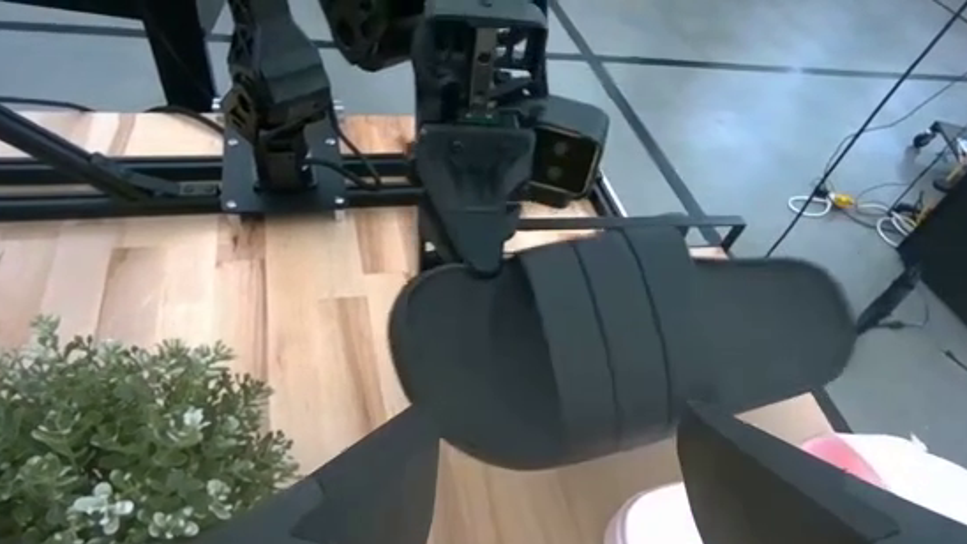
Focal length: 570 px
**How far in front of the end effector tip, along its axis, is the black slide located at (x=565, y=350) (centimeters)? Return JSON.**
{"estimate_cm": 13.5}

